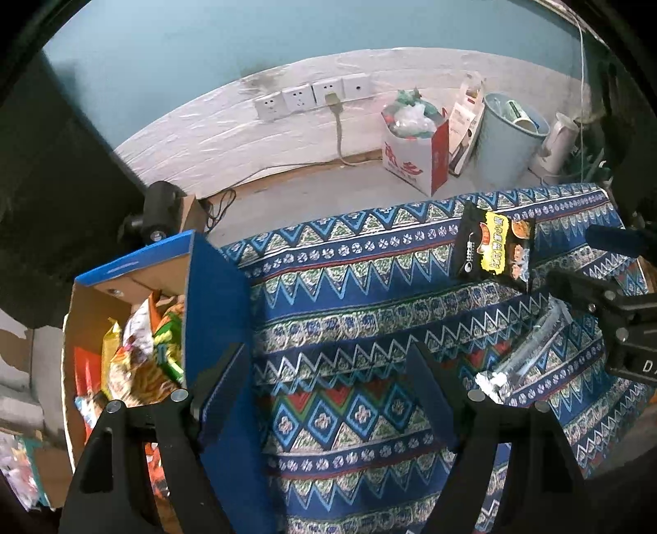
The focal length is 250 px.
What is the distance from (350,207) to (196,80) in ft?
1.996

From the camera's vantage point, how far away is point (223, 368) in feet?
0.284

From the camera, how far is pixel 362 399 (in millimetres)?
207

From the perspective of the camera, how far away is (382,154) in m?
0.732

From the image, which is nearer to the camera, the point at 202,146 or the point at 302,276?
the point at 302,276

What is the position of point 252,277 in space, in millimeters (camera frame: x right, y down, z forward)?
(-83, 0, 273)

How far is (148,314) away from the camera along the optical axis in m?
0.234

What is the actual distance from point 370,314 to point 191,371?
16.7 centimetres

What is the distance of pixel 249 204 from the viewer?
83.7 cm

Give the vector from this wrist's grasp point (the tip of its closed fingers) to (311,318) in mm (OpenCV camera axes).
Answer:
(-15, 5, 106)

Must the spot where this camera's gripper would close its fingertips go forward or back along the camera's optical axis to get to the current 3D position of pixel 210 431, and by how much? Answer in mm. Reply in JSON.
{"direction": "back", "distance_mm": 65}

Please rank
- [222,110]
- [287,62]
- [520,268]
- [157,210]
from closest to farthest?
[520,268] < [287,62] < [222,110] < [157,210]

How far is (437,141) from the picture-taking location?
0.527 metres

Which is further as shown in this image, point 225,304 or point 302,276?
point 302,276

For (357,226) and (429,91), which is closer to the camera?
(357,226)

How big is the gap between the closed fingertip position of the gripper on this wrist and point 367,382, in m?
0.110

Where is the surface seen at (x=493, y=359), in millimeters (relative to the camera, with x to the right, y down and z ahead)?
(172, 85, 210)

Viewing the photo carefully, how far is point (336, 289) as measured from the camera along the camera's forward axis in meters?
0.251

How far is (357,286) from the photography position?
252mm

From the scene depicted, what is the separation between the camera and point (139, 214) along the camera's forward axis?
25.30 inches

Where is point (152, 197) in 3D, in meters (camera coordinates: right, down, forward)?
(-0.582, -0.265, 0.667)

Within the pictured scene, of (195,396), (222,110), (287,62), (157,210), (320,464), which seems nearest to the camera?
(195,396)

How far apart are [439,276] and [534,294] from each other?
13.2 cm

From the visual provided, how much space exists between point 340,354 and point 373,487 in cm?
13.6

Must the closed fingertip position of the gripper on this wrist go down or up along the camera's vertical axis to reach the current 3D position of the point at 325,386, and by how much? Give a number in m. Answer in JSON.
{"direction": "down", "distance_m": 0.063}

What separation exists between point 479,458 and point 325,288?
0.704 ft

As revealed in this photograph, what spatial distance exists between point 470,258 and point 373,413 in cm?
17.8
